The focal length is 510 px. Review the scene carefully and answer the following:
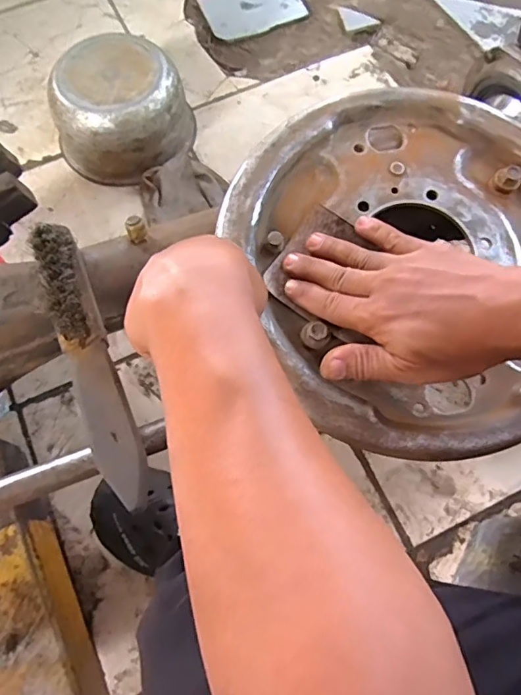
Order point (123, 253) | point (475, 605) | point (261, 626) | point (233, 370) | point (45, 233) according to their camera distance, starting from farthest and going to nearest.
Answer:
point (123, 253)
point (45, 233)
point (475, 605)
point (233, 370)
point (261, 626)

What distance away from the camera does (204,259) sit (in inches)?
9.36

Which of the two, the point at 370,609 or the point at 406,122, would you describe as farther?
the point at 406,122

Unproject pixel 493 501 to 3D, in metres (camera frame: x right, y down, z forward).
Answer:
(0.305, 0.201, 0.671)

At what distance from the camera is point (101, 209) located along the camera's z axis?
855mm

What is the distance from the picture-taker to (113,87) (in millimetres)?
779

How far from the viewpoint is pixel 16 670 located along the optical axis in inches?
18.42

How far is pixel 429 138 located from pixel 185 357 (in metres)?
0.329

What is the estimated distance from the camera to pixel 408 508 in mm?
669

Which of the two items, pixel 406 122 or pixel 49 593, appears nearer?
pixel 406 122

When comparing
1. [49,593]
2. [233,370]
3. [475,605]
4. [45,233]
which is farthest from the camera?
[49,593]

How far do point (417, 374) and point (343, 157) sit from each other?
20.1cm

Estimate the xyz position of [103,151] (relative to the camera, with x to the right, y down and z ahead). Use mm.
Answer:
(-244, -305, 798)

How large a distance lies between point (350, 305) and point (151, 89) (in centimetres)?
59.4

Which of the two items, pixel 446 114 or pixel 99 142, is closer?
pixel 446 114

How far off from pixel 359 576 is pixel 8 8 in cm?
125.3

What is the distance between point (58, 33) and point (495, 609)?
1.131m

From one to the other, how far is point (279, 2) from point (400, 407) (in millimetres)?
946

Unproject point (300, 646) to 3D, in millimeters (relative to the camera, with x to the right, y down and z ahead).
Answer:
(12, 89, 153)

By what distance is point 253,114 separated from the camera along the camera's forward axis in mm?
903

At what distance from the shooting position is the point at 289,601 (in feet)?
0.531

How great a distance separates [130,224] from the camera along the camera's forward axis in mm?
422

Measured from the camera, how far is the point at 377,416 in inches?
13.96
